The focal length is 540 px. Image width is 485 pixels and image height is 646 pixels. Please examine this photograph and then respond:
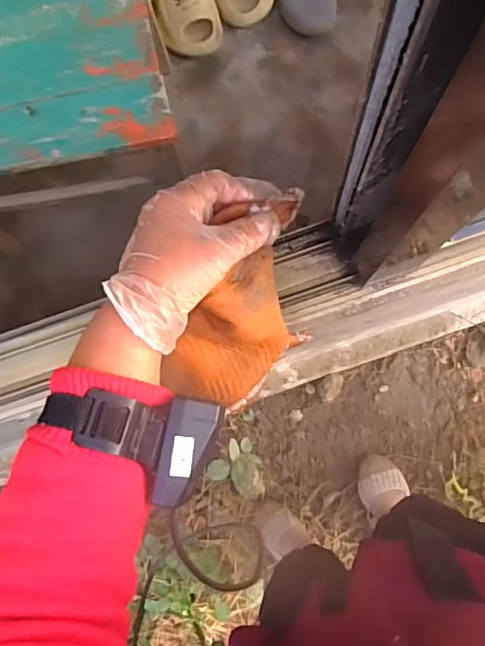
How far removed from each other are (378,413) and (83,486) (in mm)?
975

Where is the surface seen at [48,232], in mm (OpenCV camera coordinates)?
(-394, -183, 1105)

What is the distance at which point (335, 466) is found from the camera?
119.1cm

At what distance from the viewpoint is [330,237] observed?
1.549 feet

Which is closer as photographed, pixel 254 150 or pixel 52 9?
pixel 52 9

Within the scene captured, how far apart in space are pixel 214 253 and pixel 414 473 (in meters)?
0.982

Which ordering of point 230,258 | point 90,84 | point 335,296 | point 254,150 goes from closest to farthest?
point 230,258, point 335,296, point 90,84, point 254,150

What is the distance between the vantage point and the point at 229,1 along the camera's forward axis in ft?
3.671

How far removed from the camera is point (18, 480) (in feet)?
1.014

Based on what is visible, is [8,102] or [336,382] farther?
[336,382]

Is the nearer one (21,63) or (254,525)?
(21,63)

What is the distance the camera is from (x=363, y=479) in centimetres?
115.2

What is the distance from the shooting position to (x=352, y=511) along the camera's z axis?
46.48 inches

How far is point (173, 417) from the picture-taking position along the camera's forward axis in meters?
0.330

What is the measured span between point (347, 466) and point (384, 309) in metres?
0.671

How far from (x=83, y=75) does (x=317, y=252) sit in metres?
0.438

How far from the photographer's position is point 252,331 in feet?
1.361

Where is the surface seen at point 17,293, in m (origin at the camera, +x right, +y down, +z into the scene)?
(-0.486, -0.063, 1.169)

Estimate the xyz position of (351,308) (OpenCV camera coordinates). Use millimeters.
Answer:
(97, -13, 486)

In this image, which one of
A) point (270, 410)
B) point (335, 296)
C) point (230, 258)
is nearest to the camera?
point (230, 258)

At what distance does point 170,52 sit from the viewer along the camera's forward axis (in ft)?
3.787

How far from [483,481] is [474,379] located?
0.213 m

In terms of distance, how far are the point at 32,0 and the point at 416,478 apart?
1.099 metres
